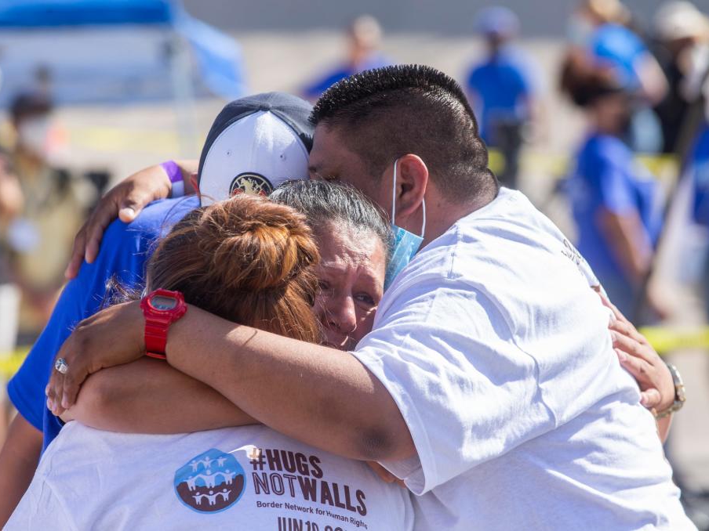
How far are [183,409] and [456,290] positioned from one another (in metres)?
0.57

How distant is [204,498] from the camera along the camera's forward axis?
12.2 ft

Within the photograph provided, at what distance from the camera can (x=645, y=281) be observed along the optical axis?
9.29 metres

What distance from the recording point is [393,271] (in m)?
4.84

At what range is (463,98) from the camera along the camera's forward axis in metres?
5.41

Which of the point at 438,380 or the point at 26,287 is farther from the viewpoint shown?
the point at 26,287

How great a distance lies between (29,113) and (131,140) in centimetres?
1242

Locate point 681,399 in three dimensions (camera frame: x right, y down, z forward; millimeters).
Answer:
(833, 341, 5374)

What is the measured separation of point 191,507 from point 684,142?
204 inches

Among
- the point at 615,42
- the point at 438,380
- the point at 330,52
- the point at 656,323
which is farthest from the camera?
the point at 330,52

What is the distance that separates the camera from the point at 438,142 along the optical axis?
515cm

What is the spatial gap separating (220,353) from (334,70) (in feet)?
51.4

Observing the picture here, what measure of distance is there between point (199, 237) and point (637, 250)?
8494mm

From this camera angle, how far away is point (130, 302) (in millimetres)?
4053

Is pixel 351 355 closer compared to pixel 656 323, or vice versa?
pixel 351 355

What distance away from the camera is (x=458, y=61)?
31.9m

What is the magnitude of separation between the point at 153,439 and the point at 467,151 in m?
1.61

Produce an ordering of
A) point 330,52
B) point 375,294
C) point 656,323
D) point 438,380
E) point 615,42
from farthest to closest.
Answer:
point 330,52, point 615,42, point 656,323, point 375,294, point 438,380

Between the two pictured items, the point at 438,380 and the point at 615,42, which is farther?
the point at 615,42

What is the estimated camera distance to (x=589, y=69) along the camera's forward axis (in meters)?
13.7

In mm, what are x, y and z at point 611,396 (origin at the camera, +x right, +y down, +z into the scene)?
(535, 274, 4392)

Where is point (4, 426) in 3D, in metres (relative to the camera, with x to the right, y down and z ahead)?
(-2.10, 0.97, 12.63)

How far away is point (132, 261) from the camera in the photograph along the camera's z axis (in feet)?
16.2
